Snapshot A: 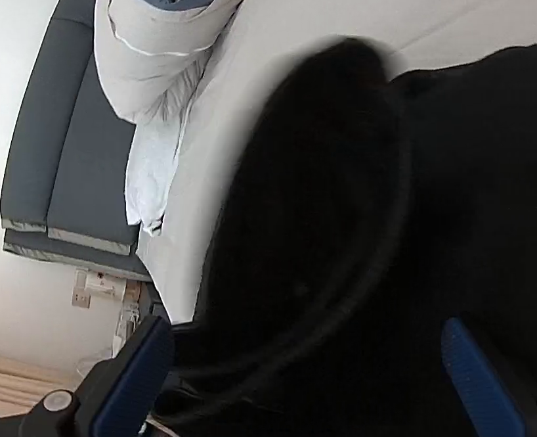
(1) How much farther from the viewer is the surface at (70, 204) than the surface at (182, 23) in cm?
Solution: 74.8cm
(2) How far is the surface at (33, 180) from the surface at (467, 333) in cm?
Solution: 168.1cm
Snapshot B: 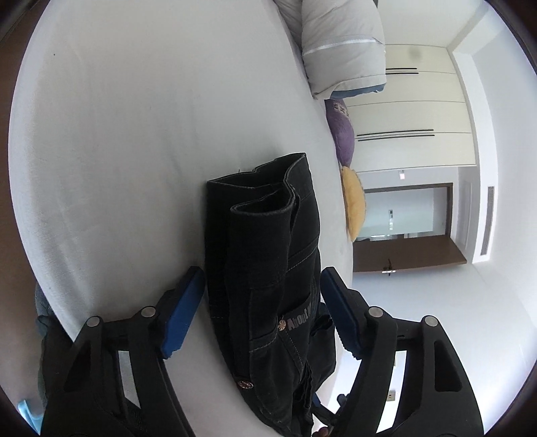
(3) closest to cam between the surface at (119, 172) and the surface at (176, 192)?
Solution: the surface at (119, 172)
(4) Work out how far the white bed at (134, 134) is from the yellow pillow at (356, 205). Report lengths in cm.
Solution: 106.0cm
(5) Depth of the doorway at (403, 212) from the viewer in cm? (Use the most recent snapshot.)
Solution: 313.9cm
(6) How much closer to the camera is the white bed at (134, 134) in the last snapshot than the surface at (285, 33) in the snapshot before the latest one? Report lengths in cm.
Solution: 34.9cm
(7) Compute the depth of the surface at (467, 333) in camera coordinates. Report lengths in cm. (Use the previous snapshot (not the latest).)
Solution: 9.5cm
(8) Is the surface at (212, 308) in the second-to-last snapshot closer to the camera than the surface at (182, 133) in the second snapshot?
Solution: no
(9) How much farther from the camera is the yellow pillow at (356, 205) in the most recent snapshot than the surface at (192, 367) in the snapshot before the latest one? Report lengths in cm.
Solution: 85.7cm
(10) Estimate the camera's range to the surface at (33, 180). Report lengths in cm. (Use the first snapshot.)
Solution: 143.0cm
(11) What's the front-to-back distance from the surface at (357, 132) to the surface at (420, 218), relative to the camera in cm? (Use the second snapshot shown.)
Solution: 99.0cm
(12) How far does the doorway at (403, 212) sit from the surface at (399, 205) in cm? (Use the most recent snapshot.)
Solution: 16.4cm
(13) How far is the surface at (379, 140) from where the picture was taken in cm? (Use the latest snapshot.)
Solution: 194.7cm
